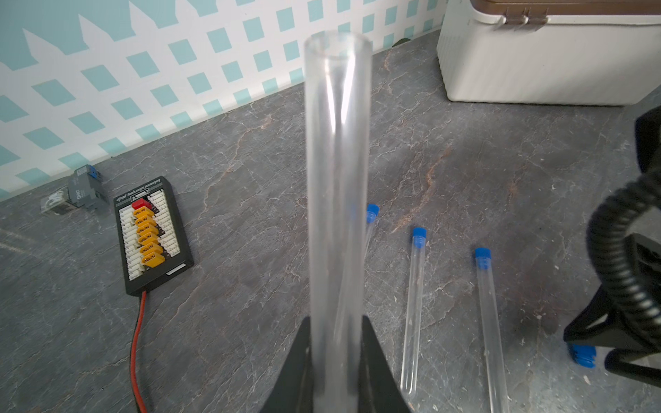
Between the spot at (411, 318) and the spot at (136, 236), what's closest to the camera? The spot at (411, 318)
Between the spot at (443, 48) and the brown-lidded case seen at (537, 63), what's closest to the camera? The brown-lidded case seen at (537, 63)
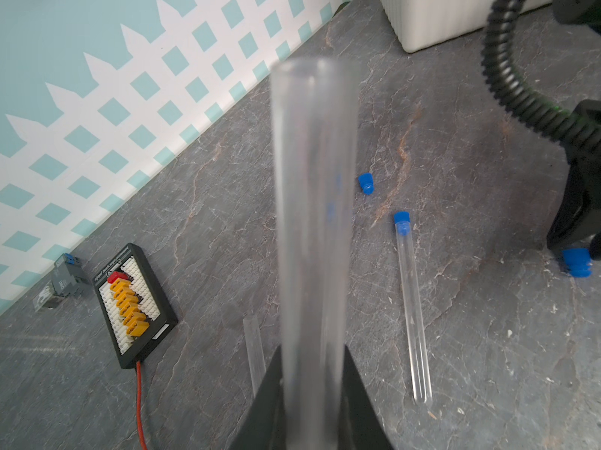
Between the spot at (126, 423) and the spot at (95, 194), what's closest to the camera? The spot at (126, 423)
